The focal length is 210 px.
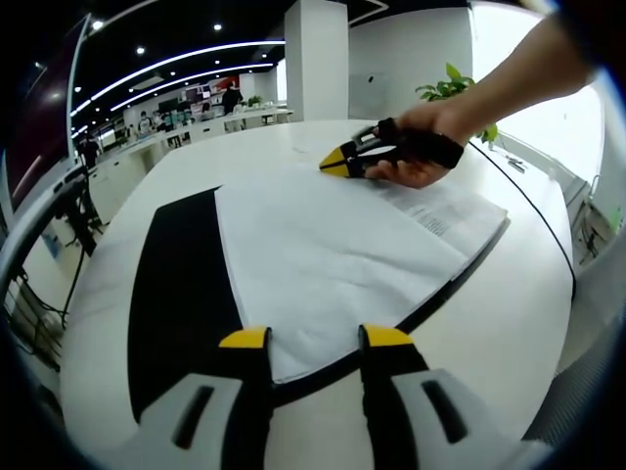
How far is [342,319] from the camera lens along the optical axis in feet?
0.418

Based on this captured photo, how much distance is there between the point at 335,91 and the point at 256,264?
10.107ft

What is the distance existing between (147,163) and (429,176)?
3.132 meters

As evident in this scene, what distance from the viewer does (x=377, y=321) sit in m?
0.124

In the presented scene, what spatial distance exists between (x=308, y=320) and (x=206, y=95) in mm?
5329

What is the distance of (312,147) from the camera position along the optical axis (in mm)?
481

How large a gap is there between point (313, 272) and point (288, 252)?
3.4 centimetres

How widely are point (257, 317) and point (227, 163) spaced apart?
15.87 inches

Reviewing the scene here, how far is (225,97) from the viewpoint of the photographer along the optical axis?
327.2cm

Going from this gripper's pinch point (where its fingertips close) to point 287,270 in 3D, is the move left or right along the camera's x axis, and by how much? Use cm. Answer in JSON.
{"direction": "left", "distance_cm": 2.6}

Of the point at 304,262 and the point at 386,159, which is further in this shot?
the point at 386,159

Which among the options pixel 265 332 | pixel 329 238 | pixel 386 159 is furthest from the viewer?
pixel 386 159

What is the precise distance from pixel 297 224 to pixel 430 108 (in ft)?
0.674

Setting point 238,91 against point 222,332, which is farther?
point 238,91

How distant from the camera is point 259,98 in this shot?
14.253ft

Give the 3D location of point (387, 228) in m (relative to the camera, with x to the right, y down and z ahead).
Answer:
(0.072, -0.007, 0.195)

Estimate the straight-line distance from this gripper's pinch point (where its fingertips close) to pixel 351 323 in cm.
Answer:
2.2

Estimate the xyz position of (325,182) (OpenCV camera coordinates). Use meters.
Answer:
(0.014, -0.074, 0.284)

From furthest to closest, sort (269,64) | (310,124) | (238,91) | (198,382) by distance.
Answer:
(269,64) > (238,91) > (310,124) > (198,382)

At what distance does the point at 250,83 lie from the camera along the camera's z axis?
201.14 inches

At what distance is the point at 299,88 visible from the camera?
2259mm

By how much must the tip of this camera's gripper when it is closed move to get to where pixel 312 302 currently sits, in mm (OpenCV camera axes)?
(-5, -12, 24)

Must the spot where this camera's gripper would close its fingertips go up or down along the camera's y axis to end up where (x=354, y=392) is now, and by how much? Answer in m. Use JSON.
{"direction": "down", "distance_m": 0.031}

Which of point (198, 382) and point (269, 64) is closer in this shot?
point (198, 382)

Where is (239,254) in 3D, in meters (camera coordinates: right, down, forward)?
(-0.071, 0.018, 0.182)

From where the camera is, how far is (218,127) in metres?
1.806

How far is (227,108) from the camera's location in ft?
11.038
